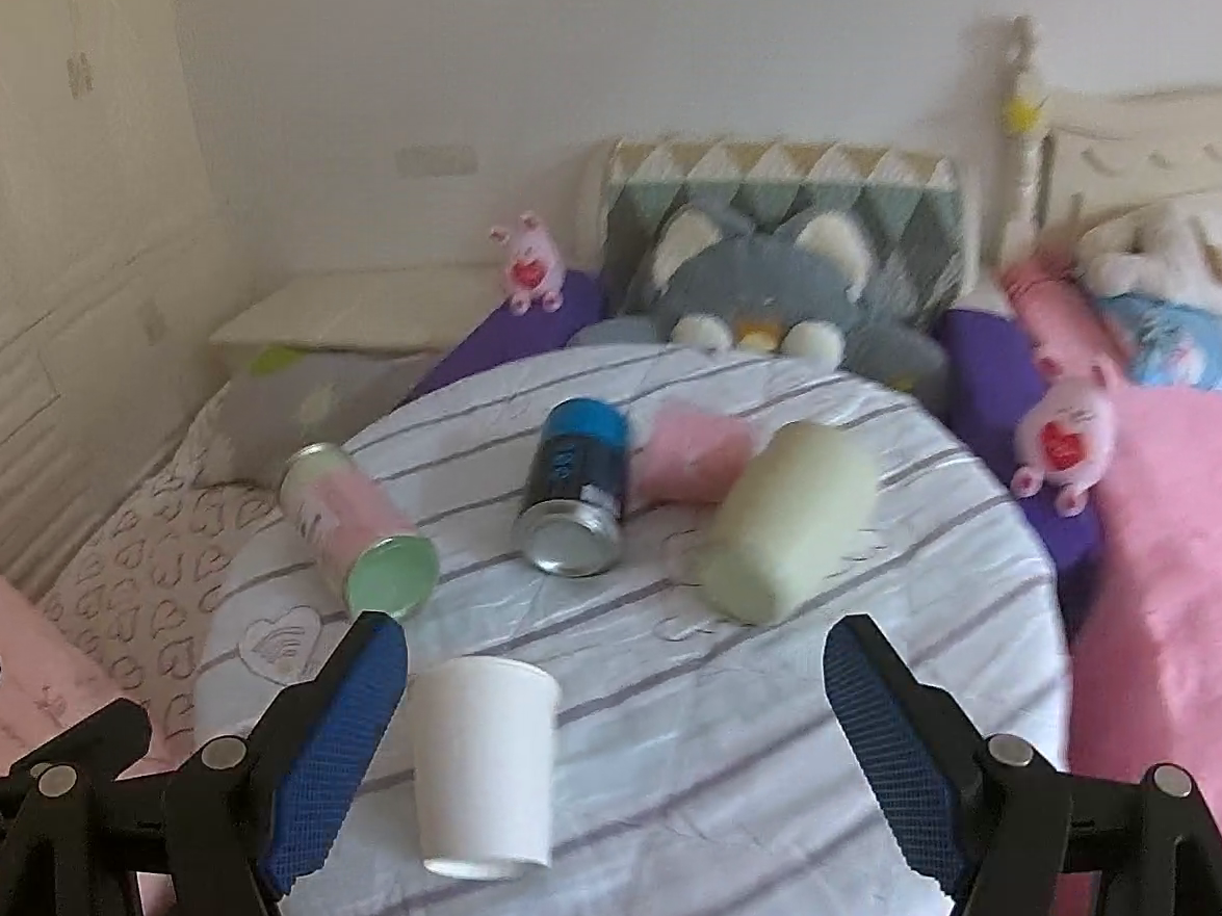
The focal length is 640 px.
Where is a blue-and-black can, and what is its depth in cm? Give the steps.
Pixel: (578, 488)
Edge pixels: (526, 482), (627, 493)
Apparent span = sqrt((627 - 526)**2 + (493 - 482)**2) = 102 px
Real span ~ 5.9 cm
Distance from the camera = focal length * real span / apparent span = 640 * 5.9 / 102 = 37.0 cm
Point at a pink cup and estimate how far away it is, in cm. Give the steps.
Pixel: (693, 456)
Edge pixels: (694, 406), (694, 505)
Apparent span = 505 - 406 = 99 px
Real span ~ 6.3 cm
Distance from the camera = focal length * real span / apparent span = 640 * 6.3 / 99 = 40.7 cm
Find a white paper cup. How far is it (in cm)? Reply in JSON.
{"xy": [485, 768], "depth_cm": 23.1}
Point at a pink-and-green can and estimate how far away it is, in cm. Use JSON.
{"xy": [360, 524], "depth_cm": 34.6}
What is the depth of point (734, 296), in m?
0.979
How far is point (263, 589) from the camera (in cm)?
38.9
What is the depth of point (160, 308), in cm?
158.4
